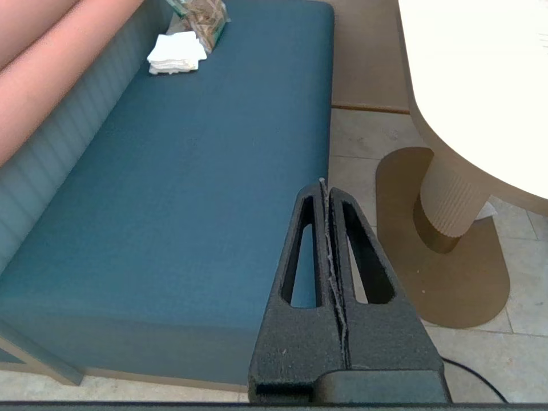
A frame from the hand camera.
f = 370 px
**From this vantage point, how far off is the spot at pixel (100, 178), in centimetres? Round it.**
I'd say 73 centimetres.

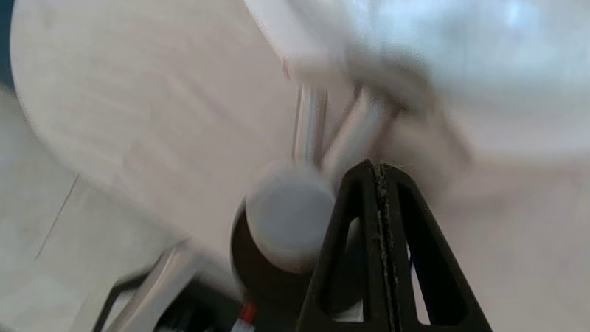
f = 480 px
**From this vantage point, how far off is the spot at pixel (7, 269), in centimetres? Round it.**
I'd say 142 centimetres.

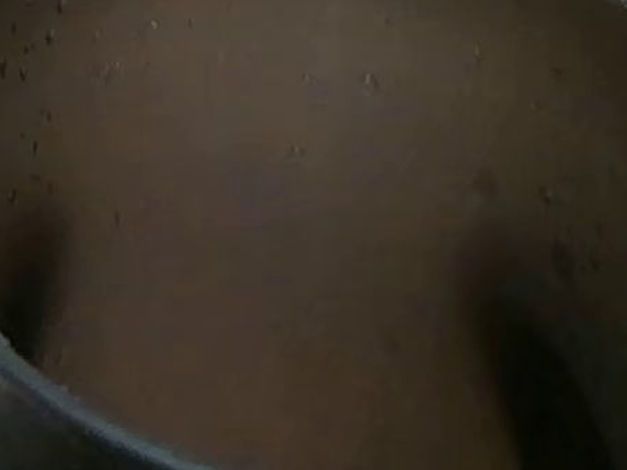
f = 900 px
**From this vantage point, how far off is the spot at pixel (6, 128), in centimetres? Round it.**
I'd say 10 centimetres.

